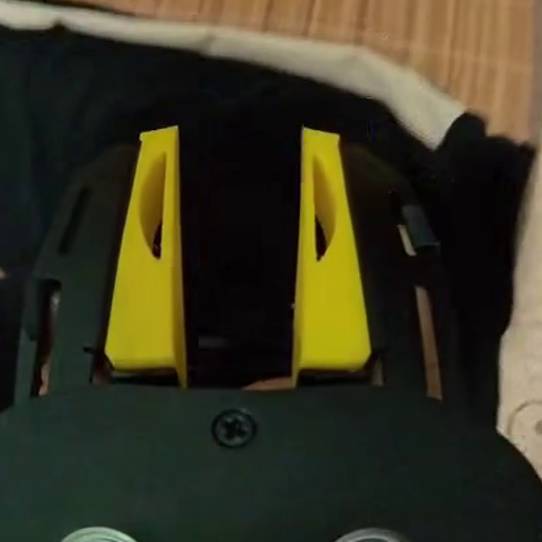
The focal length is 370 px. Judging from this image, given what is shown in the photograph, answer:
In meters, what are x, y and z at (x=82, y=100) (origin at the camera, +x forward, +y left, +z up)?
(0.317, 0.198, 0.166)

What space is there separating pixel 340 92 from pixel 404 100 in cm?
5.1

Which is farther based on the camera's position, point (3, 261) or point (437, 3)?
point (3, 261)

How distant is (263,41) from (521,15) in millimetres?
235

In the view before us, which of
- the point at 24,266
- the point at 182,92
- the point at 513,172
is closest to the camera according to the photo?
the point at 513,172

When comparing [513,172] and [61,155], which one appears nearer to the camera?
[513,172]

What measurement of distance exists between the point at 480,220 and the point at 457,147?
55mm

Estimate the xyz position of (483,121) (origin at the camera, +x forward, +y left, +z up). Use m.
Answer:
(0.220, -0.153, 0.094)

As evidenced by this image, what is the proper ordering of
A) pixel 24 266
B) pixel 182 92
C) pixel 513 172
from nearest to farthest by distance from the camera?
pixel 513 172 < pixel 182 92 < pixel 24 266

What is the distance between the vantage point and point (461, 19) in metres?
0.238

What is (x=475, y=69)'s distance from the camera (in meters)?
0.247

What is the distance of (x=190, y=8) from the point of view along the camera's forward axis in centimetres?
28.4

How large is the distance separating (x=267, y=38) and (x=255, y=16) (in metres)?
0.060

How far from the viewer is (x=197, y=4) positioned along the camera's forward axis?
11.09 inches

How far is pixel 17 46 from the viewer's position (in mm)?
321

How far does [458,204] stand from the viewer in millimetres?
243

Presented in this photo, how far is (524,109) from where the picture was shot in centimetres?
24.6

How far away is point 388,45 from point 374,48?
0.043ft

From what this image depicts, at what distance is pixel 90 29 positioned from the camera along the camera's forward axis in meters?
0.274

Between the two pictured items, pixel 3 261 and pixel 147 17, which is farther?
pixel 3 261

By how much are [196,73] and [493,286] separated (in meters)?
0.305

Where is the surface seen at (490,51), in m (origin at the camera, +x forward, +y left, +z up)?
(0.240, -0.193, 0.168)

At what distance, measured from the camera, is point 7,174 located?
1.189 feet
